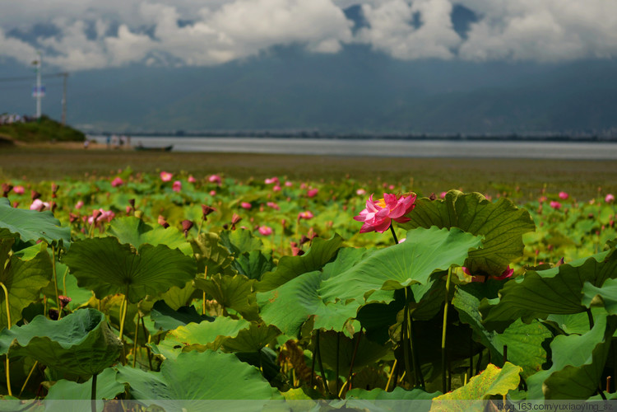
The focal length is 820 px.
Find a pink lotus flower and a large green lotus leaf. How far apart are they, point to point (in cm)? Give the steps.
Pink lotus flower: at (385, 212), depth ≈ 259.1 cm
Large green lotus leaf: at (401, 264), depth ≈ 255.1 cm
Gap in the image plane ≈ 16.8 cm
Depth gap = 259.1 - 255.1 = 4.0 cm
Distance = √(gap in the image plane² + depth gap²) = √(16.8² + 4.0²) = 17.3 cm
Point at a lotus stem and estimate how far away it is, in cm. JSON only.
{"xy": [444, 332], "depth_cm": 242.8}
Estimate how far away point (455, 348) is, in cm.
271.4
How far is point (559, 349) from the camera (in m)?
2.130
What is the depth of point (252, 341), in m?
2.637
